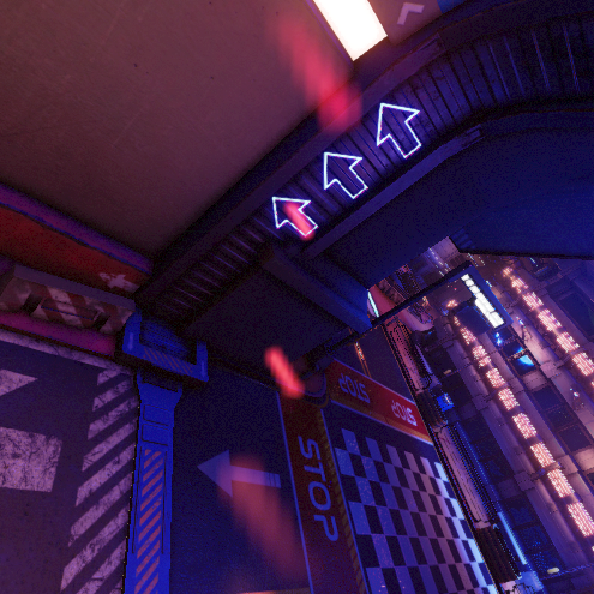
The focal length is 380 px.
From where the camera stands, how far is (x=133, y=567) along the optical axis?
6.82 meters

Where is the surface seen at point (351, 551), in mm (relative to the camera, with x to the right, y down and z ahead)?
(1611, 7582, 11749)

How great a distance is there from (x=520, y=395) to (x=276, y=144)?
79.7 ft

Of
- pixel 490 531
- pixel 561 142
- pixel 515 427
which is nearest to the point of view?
pixel 561 142

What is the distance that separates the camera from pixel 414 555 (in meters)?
14.5

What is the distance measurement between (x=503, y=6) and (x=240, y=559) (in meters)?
11.3

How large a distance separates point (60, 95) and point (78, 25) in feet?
3.96

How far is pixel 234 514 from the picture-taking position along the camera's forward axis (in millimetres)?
9181

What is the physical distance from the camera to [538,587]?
64.8 ft

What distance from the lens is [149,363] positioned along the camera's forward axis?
9117 millimetres

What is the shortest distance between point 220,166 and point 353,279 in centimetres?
487

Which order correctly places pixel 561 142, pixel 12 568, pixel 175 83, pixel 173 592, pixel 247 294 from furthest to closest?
pixel 247 294 > pixel 561 142 > pixel 173 592 > pixel 175 83 > pixel 12 568

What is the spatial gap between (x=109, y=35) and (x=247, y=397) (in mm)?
9504

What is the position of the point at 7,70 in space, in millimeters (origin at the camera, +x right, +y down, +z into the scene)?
(-4607, -3622, 5955)

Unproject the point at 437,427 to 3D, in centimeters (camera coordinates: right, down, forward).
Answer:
(865, 802, 2405)

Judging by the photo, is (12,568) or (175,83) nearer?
(12,568)

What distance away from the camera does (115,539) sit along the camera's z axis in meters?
6.90

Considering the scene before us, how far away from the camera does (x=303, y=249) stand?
9.46 m

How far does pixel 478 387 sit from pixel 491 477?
5546 mm

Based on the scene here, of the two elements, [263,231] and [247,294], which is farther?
[247,294]

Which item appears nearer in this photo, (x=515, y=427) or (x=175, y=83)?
(x=175, y=83)

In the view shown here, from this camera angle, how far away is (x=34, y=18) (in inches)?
219

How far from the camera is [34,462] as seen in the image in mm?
6546
